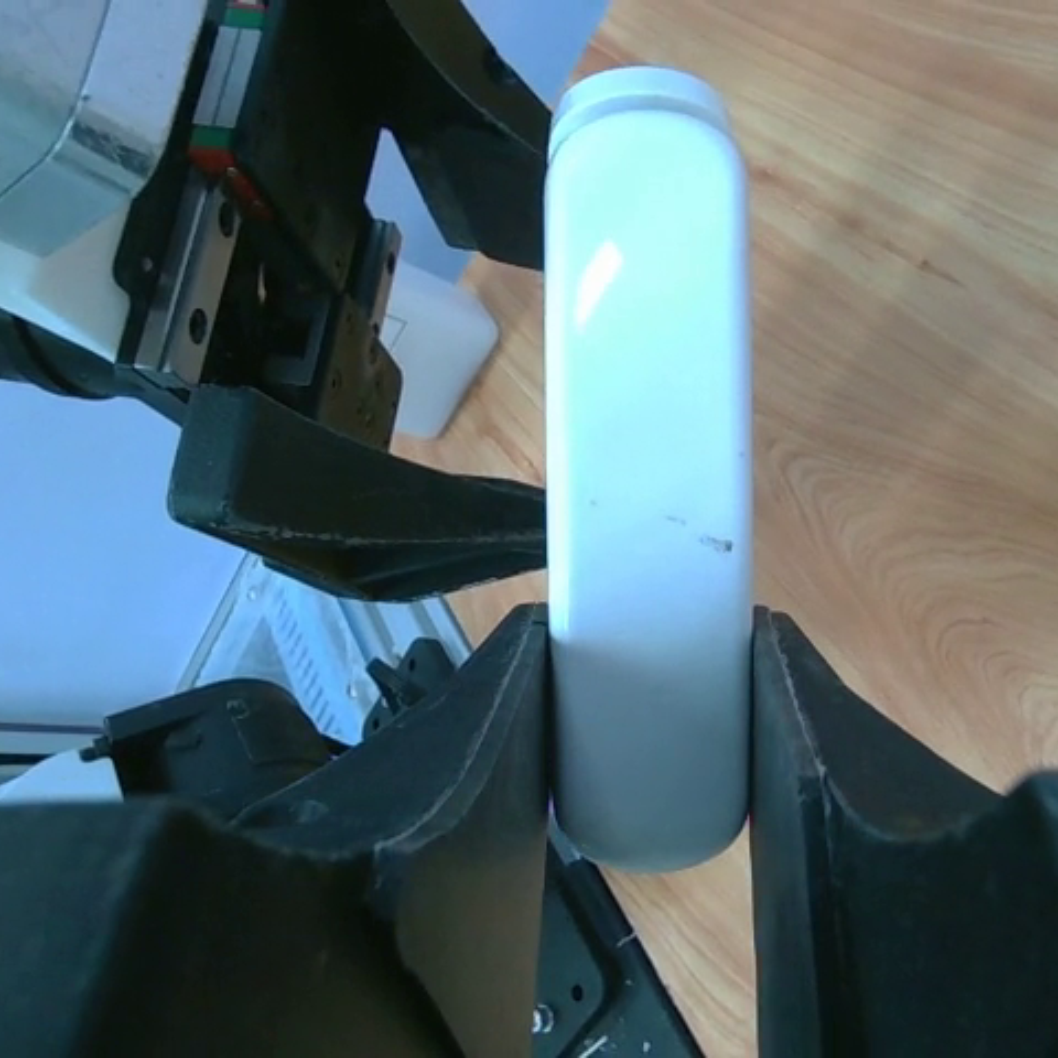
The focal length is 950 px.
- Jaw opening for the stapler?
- That'd be about 28mm.
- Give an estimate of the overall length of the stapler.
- I'd put the stapler at 112mm.
